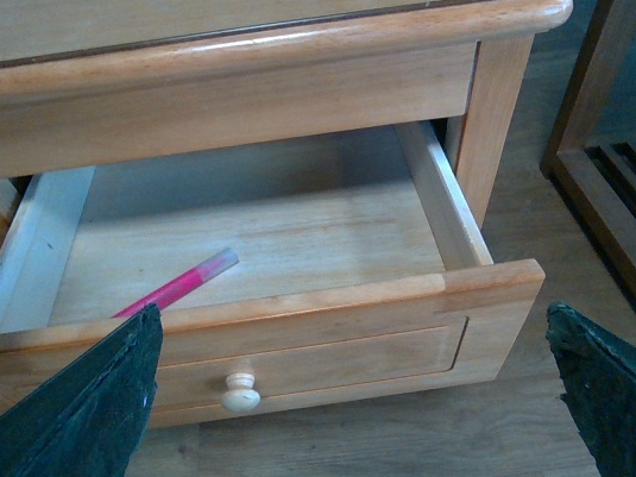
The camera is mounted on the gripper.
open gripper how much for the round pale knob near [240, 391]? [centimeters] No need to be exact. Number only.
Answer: 2
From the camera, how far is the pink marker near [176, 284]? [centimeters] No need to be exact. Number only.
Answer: 39
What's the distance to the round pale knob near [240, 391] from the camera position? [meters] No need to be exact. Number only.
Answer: 0.29
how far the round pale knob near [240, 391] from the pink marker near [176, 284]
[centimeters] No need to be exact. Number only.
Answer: 13
